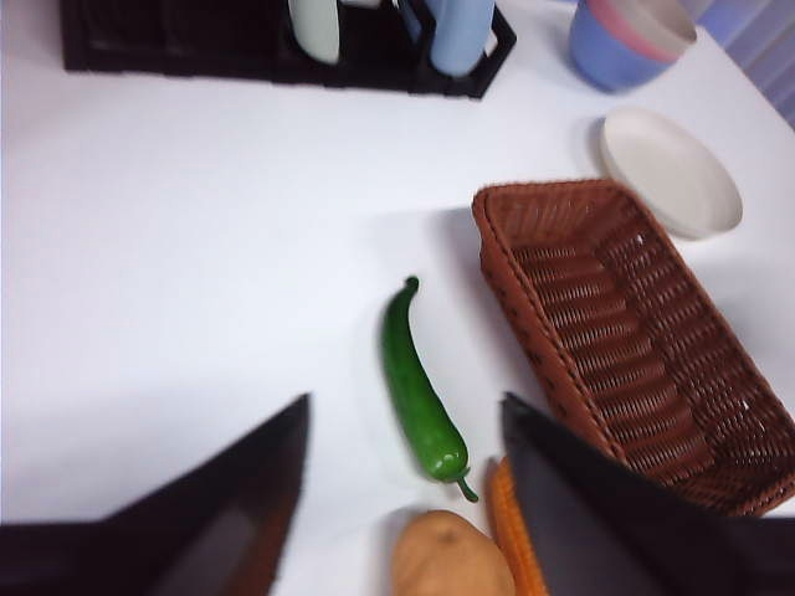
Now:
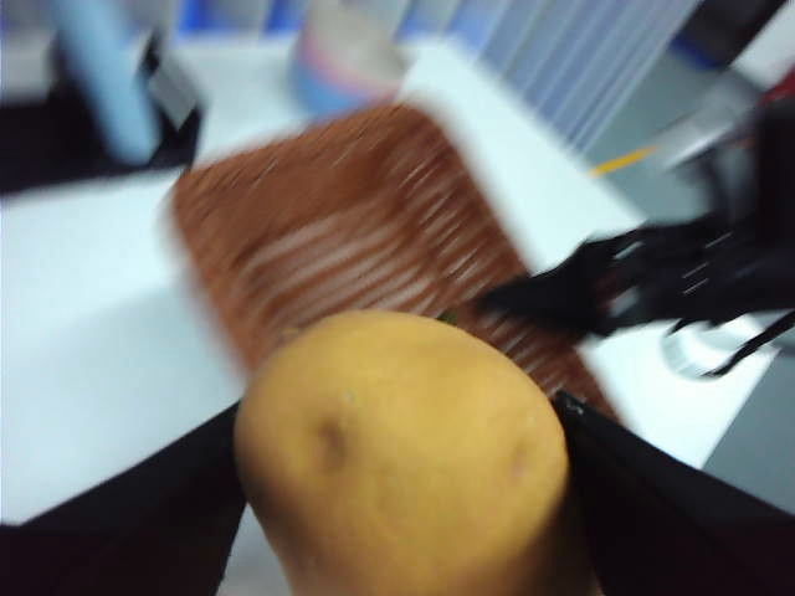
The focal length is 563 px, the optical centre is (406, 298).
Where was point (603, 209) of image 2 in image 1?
out of view
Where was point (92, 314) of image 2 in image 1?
[396, 203]
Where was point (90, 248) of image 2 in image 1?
[396, 147]
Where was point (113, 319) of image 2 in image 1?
[412, 212]
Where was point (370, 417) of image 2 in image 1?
out of view
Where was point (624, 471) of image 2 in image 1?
on the gripper
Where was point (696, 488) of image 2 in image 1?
on the gripper
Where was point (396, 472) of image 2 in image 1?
out of view
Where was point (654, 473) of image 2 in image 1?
on the gripper
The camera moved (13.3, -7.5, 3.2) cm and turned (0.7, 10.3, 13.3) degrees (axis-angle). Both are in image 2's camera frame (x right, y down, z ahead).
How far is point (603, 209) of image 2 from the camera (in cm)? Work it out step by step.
In image 1: out of view, so can't triangulate
Estimated depth ≈ 86.3 cm
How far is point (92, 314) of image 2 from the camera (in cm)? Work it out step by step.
In image 1: (396, 203)
Lens distortion: small
Corrected for the turn = (396, 203) rotated by (-0.7, -10.3, -13.3) degrees = (273, 225)
Disparity in x = 273 - 92 = 181 px
Pixels from centre = 273 - 406 = -133 px
Depth = (focal length × move right - pixels from centre × move ahead) / disparity = (563 × 13.3 - (-133) × 3.2) / 181 = (7487.9 - (-425.6)) / 181 = 7913.5 / 181 = 43.7 cm
